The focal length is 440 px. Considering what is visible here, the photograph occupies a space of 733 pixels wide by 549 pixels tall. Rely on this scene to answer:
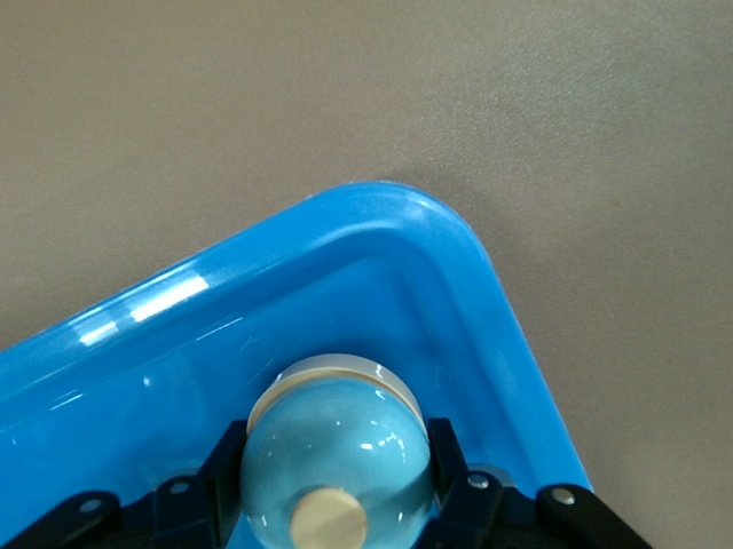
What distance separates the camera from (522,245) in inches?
6.21

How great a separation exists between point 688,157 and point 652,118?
1.9 cm

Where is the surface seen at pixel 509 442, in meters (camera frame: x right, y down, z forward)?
(0.045, 0.053, 0.141)

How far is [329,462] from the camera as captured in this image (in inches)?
4.43

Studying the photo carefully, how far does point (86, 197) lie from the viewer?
162 millimetres

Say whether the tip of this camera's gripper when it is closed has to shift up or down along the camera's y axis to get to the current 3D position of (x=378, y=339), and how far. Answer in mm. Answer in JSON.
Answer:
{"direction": "up", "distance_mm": 37}

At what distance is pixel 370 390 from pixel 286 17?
128 millimetres

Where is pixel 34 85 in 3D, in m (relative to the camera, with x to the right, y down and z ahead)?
(-0.120, -0.069, 0.158)

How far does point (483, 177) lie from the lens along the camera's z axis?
0.155 m

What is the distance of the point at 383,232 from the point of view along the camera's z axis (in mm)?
128

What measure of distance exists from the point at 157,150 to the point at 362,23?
0.280ft

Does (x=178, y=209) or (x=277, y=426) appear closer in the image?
(x=277, y=426)

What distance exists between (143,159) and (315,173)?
0.063m

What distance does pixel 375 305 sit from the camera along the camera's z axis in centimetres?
15.8

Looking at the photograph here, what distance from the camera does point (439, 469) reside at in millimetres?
127

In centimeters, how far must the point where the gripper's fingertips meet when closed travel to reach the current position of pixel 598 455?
9.8

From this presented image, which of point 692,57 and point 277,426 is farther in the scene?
point 692,57

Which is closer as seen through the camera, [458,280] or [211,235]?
[458,280]

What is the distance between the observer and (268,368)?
0.163 metres

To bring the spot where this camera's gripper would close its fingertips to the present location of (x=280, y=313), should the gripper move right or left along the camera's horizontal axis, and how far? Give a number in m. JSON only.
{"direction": "left", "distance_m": 0.021}

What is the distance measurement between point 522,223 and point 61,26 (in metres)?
0.177

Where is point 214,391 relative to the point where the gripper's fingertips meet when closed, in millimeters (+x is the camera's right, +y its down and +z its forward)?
(-47, -17, 1)

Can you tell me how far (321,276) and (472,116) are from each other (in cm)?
7.6

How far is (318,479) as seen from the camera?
0.112m

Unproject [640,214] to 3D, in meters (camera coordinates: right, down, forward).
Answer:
(0.096, -0.022, 0.155)
